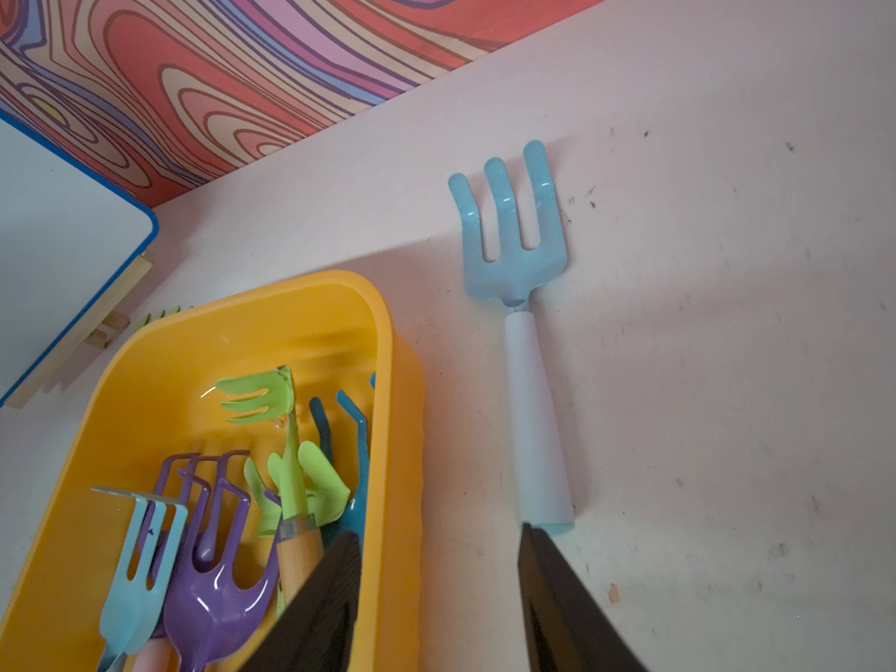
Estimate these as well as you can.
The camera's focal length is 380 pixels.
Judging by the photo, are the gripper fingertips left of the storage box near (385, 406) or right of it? right
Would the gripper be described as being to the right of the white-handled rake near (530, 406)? No
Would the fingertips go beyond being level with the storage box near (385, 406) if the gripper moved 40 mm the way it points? No
